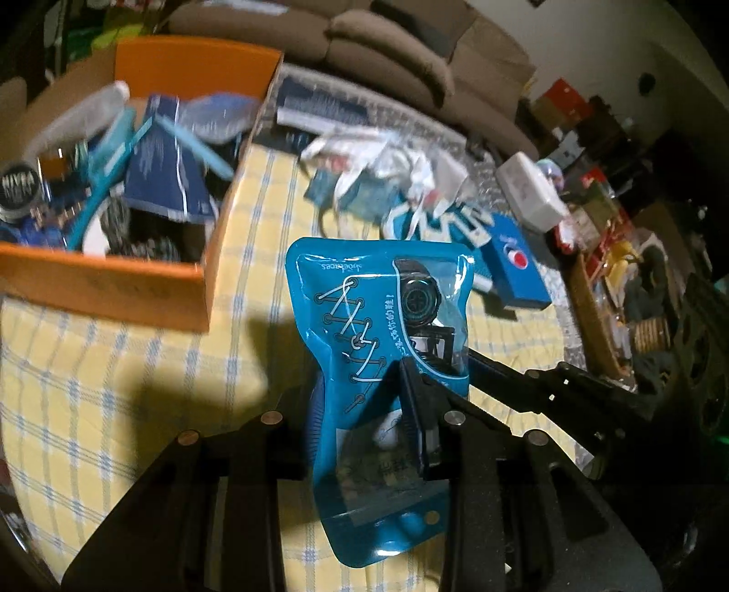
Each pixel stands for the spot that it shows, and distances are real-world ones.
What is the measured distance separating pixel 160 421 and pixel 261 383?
0.257 feet

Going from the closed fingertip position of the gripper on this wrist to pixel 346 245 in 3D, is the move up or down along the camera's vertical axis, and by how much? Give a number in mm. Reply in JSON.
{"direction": "up", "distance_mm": 56}

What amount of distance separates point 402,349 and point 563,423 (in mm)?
99

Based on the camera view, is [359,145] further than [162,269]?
Yes

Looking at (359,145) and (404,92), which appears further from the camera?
(404,92)

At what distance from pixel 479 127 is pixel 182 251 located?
4.351 feet

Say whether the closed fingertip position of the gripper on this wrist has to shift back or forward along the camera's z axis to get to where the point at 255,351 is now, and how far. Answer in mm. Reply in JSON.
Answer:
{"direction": "forward", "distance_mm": 56}

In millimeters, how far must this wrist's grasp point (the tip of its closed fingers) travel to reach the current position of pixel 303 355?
85

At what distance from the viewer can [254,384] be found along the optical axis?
0.176 m

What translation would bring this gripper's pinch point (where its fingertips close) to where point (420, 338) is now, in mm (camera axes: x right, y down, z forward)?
(28, -14, 0)

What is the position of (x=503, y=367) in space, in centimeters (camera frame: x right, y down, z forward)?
(7.4, 3.8, 13.0)

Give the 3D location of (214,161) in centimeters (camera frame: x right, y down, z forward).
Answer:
(-12.1, -10.9, 19.0)

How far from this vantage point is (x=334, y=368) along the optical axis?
114 millimetres

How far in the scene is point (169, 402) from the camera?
0.141 metres

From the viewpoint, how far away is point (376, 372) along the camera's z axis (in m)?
0.118

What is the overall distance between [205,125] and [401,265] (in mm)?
237

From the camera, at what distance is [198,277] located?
0.105 metres

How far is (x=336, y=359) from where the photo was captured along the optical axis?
11.4 cm

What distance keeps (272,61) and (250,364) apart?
1.055 feet

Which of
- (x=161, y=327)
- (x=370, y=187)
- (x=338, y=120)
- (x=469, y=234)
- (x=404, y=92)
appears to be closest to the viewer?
(x=161, y=327)

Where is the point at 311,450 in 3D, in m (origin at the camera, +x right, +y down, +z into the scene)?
(-0.015, 0.046, 0.074)

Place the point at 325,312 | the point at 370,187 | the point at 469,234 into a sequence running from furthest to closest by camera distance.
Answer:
the point at 469,234 > the point at 370,187 > the point at 325,312

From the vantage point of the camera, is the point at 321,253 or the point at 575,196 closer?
the point at 321,253

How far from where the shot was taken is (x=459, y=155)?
1.773ft

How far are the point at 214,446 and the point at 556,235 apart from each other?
29.00 inches

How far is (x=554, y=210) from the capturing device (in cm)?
48.6

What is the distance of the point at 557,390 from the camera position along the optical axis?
11.5 cm
